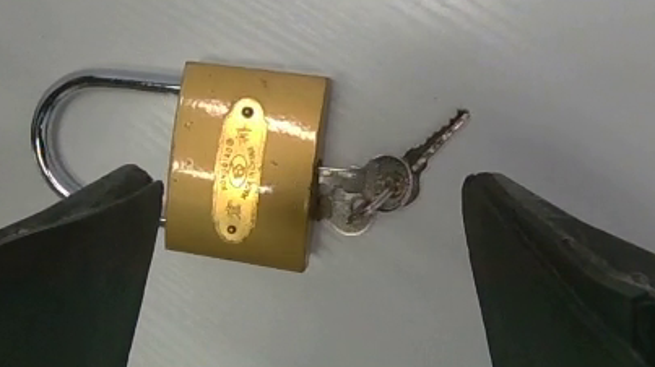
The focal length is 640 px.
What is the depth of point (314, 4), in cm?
22.3
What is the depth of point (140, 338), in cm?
24.6
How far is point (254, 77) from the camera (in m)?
0.217
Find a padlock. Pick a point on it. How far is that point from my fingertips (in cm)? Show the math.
Where the fingertips would meet: pixel (308, 180), depth ≈ 14.9 cm
Padlock: pixel (249, 122), depth ≈ 21.4 cm
Ahead = object depth − fingertip depth = 21.4 − 14.9 = 6.5 cm
Right of the fingertips ≈ -2.1 cm
Down from the fingertips ≈ -1.1 cm
Total distance = √(ahead² + right² + down²) = √(6.5² + (-2.1)² + (-1.1)²) = 6.9 cm
